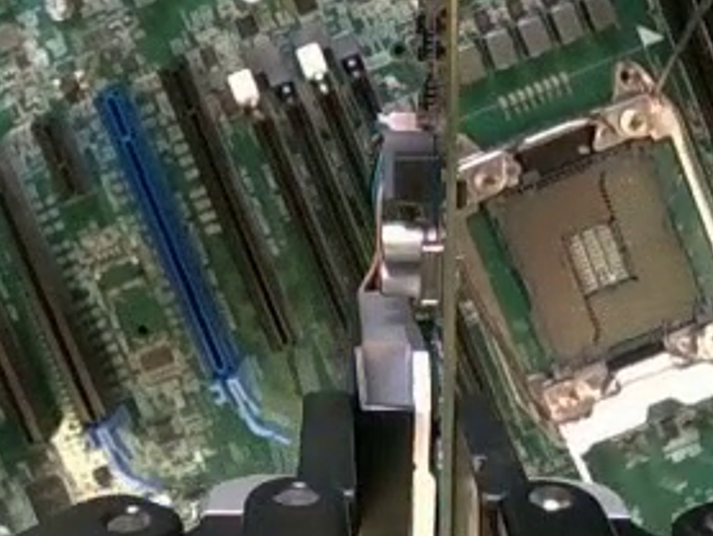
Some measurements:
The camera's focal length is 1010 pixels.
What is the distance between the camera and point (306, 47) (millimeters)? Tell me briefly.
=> From the viewpoint of this photo, point (306, 47) is 275 mm away.
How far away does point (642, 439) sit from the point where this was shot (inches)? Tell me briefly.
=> The range from the camera to point (642, 439) is 12 in.
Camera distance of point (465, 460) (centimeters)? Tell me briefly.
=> The distance between the lens and point (465, 460) is 13 cm.
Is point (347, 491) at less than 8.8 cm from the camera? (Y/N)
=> N
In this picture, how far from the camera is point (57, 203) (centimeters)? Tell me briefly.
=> From the lens, point (57, 203) is about 30 cm away.
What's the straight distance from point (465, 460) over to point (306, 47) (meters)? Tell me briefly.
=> Point (465, 460) and point (306, 47) are 0.17 m apart.
